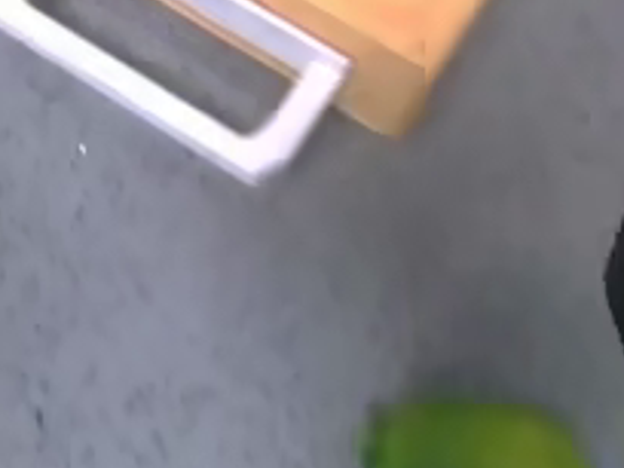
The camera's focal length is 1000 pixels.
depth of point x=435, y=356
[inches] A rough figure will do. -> Estimated at 17 in.
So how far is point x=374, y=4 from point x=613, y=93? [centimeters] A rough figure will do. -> Somewhere around 14 cm.
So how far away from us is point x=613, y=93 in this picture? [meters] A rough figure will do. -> Roughly 0.46 m from the viewpoint.
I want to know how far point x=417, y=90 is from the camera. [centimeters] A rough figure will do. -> It's about 39 cm away.
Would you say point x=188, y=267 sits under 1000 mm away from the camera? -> yes
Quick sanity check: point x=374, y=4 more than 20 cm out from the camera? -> yes
